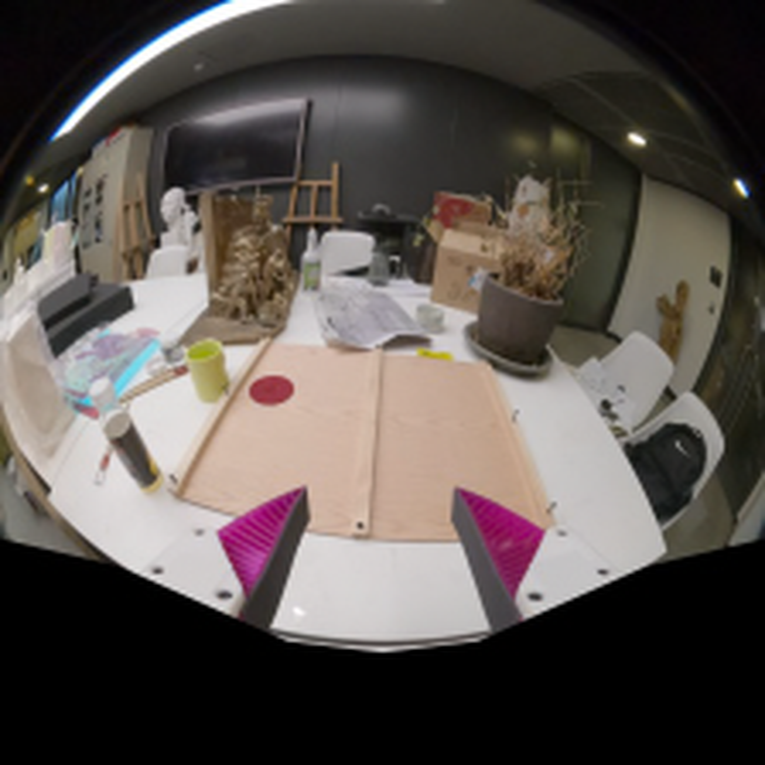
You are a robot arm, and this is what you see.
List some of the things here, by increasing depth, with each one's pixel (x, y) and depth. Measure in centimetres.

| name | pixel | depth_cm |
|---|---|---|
| yellow-green cup | [206, 363] | 47.0 |
| wooden board | [380, 445] | 48.6 |
| red round disc | [271, 391] | 56.1 |
| gray plant pot | [513, 326] | 67.0 |
| newspaper sheet | [350, 312] | 89.2 |
| spray bottle | [309, 264] | 94.0 |
| cardboard box | [459, 254] | 94.3 |
| white chair | [162, 264] | 154.7 |
| white chair | [336, 251] | 179.4 |
| cardboard box | [449, 210] | 190.9 |

